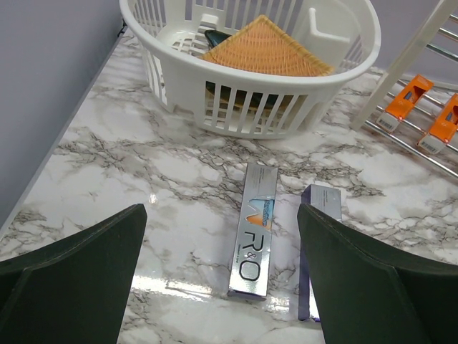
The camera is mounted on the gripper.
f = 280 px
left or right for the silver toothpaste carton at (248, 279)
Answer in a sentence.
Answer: Compared with the jaws, the silver toothpaste carton at (248, 279) is off to the right.
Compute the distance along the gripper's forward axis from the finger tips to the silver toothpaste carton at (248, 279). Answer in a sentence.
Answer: The approach-axis offset between the TCP and the silver toothpaste carton at (248, 279) is 0.039 m.
